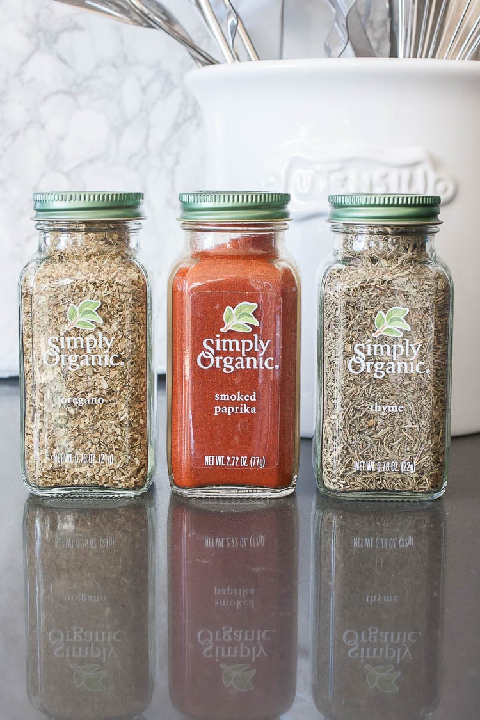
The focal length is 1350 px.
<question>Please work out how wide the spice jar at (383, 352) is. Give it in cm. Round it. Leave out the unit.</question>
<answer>5</answer>
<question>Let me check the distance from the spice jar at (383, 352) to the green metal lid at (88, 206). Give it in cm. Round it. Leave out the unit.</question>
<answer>12</answer>
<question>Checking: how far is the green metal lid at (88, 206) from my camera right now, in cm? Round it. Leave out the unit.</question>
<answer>50</answer>
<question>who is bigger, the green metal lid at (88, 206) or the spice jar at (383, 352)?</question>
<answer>spice jar</answer>
